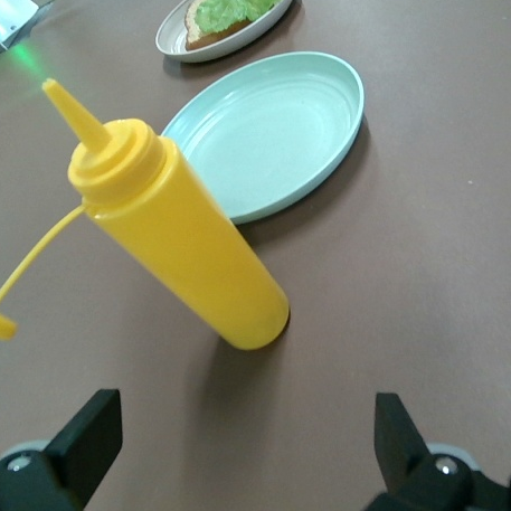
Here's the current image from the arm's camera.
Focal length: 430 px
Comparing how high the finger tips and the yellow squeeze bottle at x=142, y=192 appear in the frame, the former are lower.
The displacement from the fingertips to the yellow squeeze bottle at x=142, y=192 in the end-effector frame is 41 mm to the left, 79 mm up and 8 mm forward.
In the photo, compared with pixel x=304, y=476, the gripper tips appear higher.
